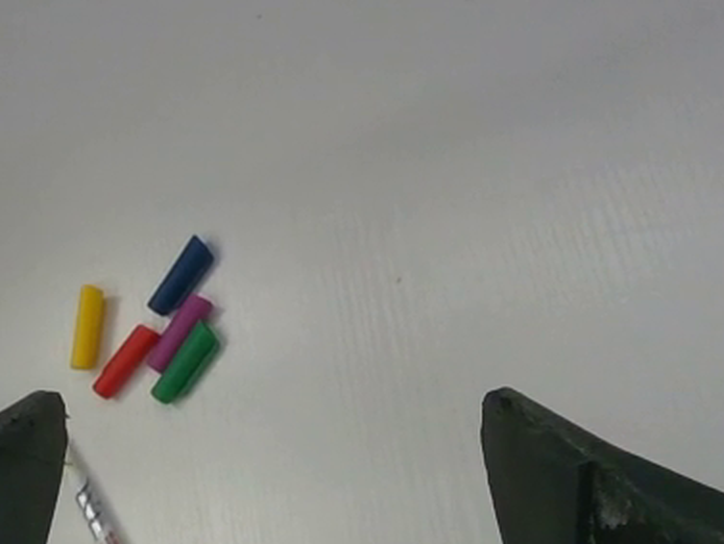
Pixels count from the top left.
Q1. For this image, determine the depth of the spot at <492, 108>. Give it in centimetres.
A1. 34.6 centimetres

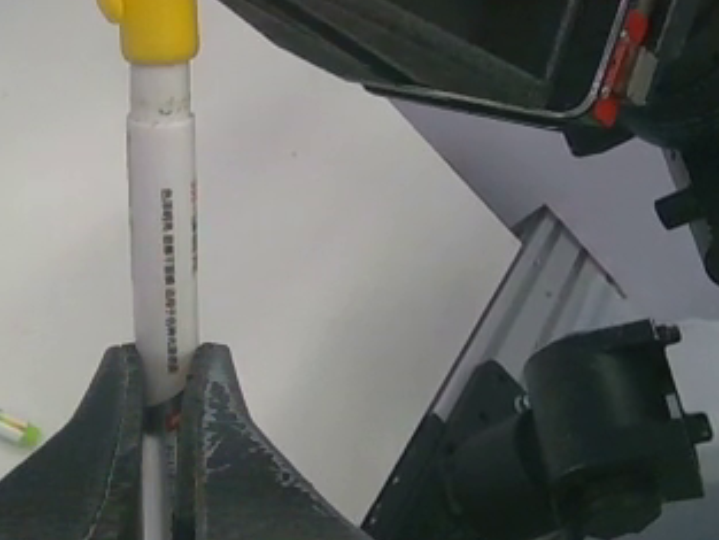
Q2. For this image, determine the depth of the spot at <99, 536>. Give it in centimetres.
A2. 7.3 centimetres

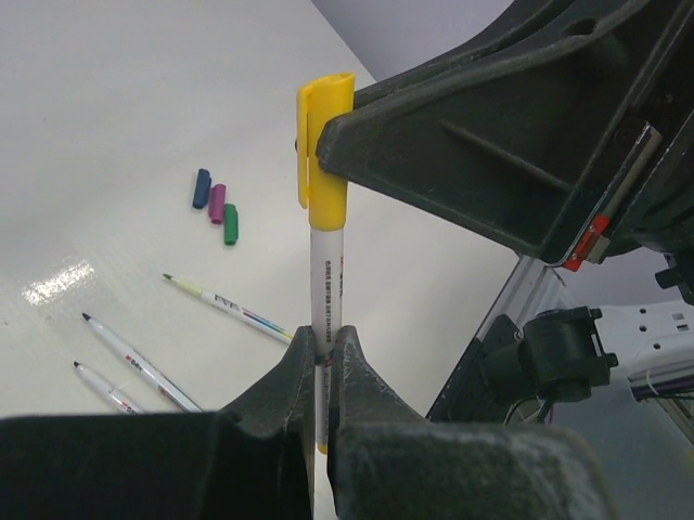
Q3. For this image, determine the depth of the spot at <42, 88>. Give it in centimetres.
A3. 36.6 centimetres

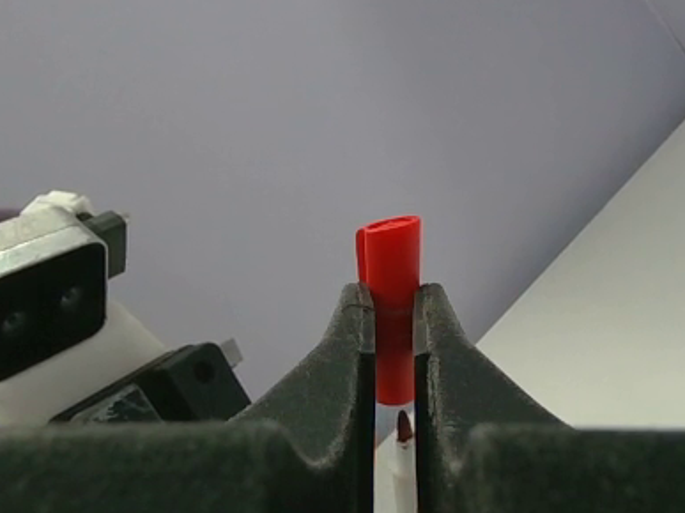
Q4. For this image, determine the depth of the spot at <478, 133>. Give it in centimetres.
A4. 84.2 centimetres

